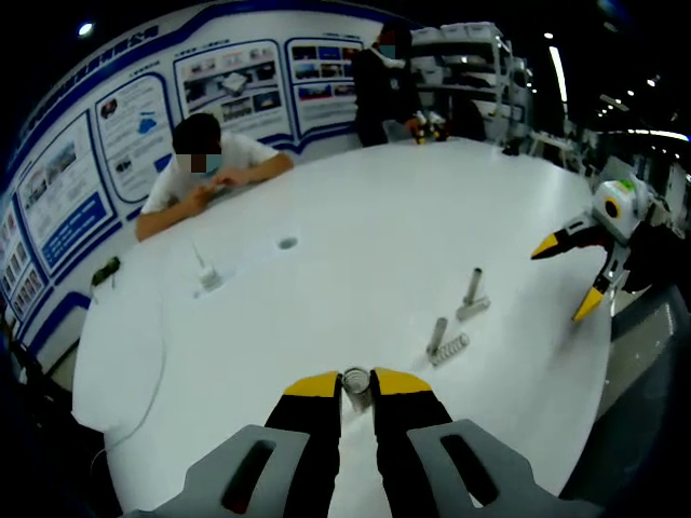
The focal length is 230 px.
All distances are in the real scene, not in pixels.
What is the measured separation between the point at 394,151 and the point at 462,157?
33.3 centimetres

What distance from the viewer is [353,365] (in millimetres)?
238

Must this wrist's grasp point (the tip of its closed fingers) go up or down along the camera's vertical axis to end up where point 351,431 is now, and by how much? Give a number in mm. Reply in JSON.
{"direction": "down", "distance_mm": 104}

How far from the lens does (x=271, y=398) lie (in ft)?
0.692

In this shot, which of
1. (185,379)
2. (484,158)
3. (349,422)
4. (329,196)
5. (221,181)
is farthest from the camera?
(484,158)

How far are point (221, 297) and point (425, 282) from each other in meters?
0.333

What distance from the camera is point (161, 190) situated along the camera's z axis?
65.8 centimetres

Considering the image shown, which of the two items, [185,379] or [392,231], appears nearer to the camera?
[185,379]

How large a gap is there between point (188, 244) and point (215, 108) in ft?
5.202

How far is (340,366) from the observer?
239 mm

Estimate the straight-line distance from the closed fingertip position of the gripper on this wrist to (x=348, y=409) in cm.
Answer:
12.2

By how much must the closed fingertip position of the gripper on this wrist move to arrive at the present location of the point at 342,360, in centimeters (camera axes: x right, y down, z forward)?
(-1.3, 5.2, 12.9)

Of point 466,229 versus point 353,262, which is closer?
point 353,262

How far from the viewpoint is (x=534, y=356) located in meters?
0.199

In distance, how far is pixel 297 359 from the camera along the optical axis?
0.250 meters

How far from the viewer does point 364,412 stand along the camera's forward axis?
193 mm

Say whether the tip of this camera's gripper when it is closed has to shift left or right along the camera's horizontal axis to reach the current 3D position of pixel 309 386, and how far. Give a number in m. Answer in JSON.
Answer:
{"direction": "left", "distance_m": 0.022}

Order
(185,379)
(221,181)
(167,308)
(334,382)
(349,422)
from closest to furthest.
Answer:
(334,382) → (349,422) → (185,379) → (167,308) → (221,181)

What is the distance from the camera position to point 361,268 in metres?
0.365

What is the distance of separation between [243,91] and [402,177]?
1730mm

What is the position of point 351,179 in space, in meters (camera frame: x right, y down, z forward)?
(0.000, -0.275, 0.710)

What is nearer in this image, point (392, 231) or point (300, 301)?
point (300, 301)

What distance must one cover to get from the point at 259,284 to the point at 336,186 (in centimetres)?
43.3

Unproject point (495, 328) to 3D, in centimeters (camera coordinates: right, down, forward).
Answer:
(18.4, 8.3, 24.5)

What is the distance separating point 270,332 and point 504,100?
308.2 centimetres

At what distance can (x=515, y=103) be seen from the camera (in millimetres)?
1741

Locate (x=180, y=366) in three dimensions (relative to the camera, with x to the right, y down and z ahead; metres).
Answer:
(-0.246, 0.147, 0.238)
